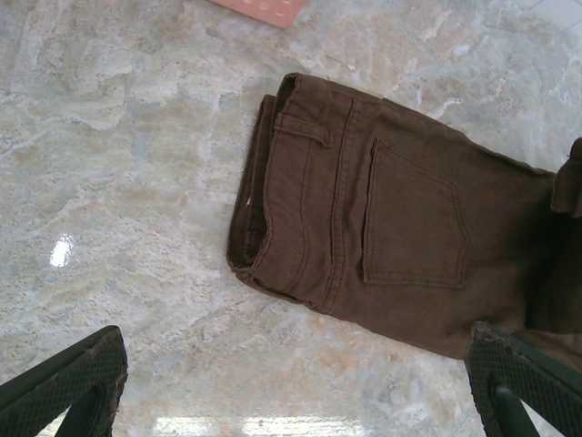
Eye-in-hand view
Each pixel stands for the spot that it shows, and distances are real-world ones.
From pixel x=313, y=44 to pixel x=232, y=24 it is 0.080 m.
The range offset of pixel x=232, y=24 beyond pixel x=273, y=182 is 0.051 m.
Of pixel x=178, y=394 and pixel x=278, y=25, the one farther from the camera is pixel x=278, y=25.
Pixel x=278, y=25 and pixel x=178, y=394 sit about 0.319 m from each other.
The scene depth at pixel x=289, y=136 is 0.282 m.
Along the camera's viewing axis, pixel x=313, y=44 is 0.346 m out.
